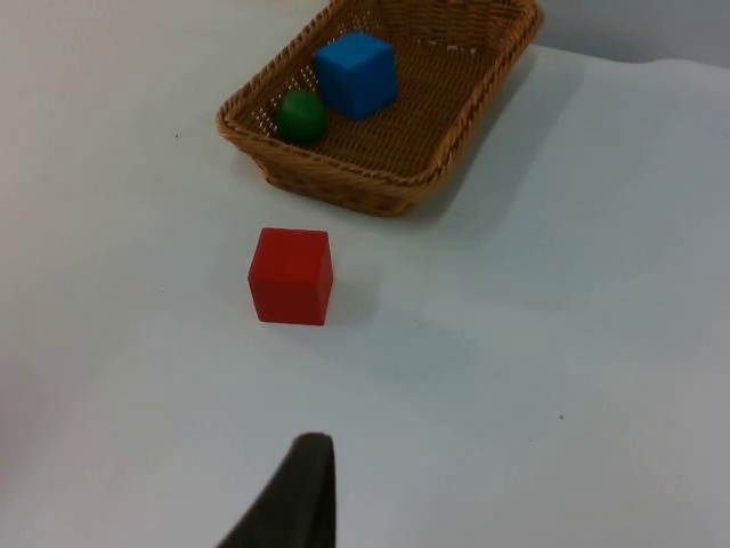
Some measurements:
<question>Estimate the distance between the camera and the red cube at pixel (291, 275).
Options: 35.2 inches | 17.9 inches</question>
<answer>17.9 inches</answer>
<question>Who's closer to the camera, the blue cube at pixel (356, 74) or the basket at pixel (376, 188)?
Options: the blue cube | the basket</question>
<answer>the basket</answer>
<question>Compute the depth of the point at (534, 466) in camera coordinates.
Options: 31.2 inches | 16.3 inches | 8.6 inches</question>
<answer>16.3 inches</answer>
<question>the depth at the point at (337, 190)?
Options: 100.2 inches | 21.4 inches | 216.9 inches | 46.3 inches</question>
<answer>21.4 inches</answer>
